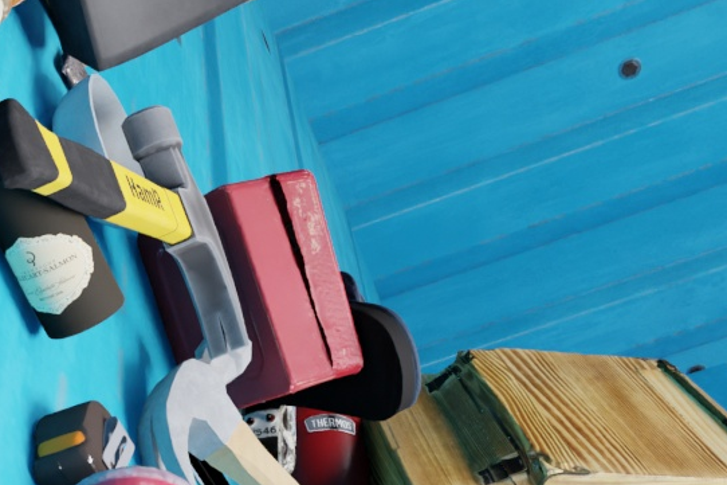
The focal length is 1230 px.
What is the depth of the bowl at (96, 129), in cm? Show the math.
Edge pixels: (51, 124), (142, 170)
True size ≈ 6.7 cm
Apparent size = sqrt((142 - 51)^2 + (170 - 124)^2) = 102 px
Depth = focal length * true size / apparent size = 1230 * 6.7 / 102 = 80.8 cm
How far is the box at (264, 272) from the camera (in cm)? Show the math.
Edge pixels: (221, 185), (289, 396)
True size ≈ 16.1 cm
Apparent size = sqrt((289 - 221)^2 + (396 - 185)^2) = 222 px
Depth = focal length * true size / apparent size = 1230 * 16.1 / 222 = 89.2 cm
